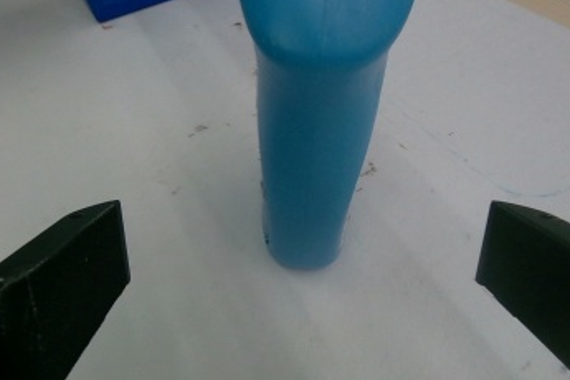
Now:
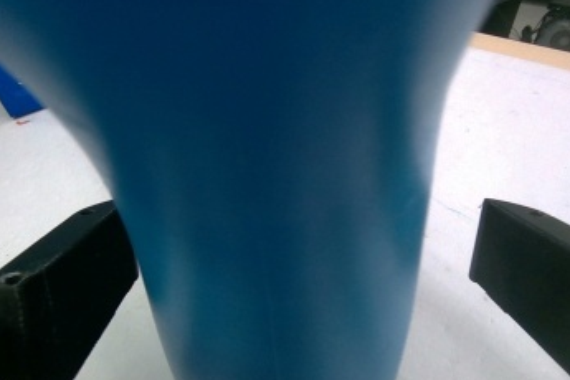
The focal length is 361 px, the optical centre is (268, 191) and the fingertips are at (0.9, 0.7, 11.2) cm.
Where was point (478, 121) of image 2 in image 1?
[474, 69]
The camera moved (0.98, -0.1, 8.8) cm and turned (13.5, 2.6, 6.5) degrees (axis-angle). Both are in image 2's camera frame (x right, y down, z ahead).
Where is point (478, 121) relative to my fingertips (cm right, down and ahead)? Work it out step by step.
Same point in image 1: (474, 69)
Lens distortion: small
Without the rotation = (474, 69) rotated by (-13.5, -2.6, -6.5) degrees = (433, 140)
Parallax in x = 433 − 478 = -45 px
Pixels from centre = 433 − 268 = 165 px
Depth = (focal length × move right − pixels from centre × move ahead) ÷ parallax = (361 × 0.98 − 165 × 8.8) ÷ (-45) = (353.78 − 1452) ÷ (-45) = -1098.22 ÷ (-45) = 24.4 cm
Right of the camera = (x − centre x) × depth ÷ focal length = (478 − 268) × 24.4 ÷ 361 = 14.2 cm
Down from the camera = (y − centre y) × depth ÷ focal length = (121 − 191) × 24.4 ÷ 361 = -4.7 cm
From the fingertips = (right, down, depth) − fingertips = (14.2, -4.7, 24.4) − (0.9, 0.7, 11.2) = (13.3, -5.4, 13.2) cm
Is that point where the fingertips would close? no
